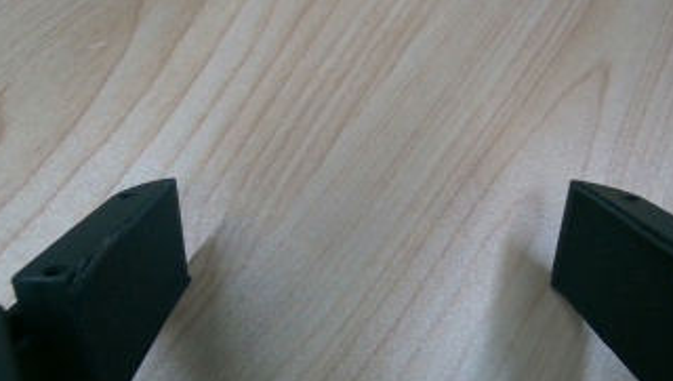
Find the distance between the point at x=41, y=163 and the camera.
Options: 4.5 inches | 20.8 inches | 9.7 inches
4.5 inches
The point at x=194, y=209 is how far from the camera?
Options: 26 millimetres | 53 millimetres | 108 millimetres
108 millimetres
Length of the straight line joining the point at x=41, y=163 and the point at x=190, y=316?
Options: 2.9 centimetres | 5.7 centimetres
5.7 centimetres
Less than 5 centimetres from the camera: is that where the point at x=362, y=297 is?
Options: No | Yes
No
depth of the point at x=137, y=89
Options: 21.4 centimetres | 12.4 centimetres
12.4 centimetres
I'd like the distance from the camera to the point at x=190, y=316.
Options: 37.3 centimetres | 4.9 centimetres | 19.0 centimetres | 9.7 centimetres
9.7 centimetres
